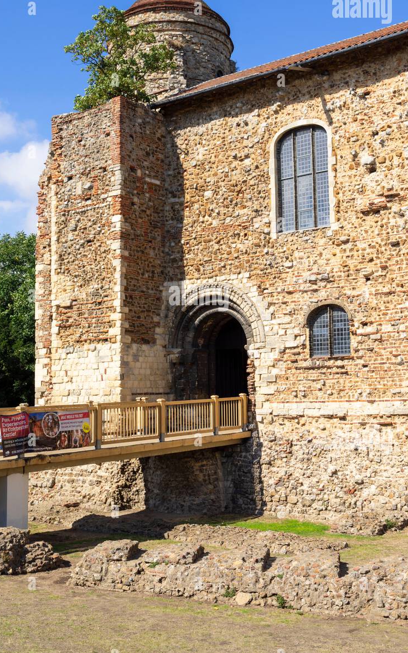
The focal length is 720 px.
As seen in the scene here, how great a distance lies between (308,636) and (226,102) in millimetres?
13417

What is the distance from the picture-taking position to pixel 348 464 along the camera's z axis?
1518 centimetres

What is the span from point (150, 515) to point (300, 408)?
4106mm

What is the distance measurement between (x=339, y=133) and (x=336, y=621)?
35.6 feet

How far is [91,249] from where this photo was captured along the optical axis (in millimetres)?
17812

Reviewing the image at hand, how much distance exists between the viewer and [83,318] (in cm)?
1782

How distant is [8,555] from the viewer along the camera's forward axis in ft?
34.9

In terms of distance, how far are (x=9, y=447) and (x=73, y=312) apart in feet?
21.2

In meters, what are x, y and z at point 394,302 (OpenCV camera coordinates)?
(3.92, -0.50, 14.87)

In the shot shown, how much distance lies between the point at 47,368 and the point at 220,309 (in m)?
4.73

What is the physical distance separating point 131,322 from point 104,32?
895 centimetres

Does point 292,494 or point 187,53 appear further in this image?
point 187,53

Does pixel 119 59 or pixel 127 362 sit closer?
pixel 127 362

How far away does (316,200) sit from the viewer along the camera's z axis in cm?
1635

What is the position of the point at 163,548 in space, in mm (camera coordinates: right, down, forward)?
(-598, 3238, 10546)

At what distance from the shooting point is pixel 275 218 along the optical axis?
55.2ft

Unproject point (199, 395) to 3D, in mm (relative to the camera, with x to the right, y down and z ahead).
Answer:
(-113, 1755, 18323)

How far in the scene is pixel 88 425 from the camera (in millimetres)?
13424

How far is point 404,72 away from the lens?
15.0 m

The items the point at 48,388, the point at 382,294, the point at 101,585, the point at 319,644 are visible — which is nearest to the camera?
the point at 319,644

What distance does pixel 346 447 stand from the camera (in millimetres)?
15257

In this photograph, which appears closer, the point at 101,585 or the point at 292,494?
the point at 101,585

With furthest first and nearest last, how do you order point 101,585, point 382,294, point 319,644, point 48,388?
point 48,388, point 382,294, point 101,585, point 319,644
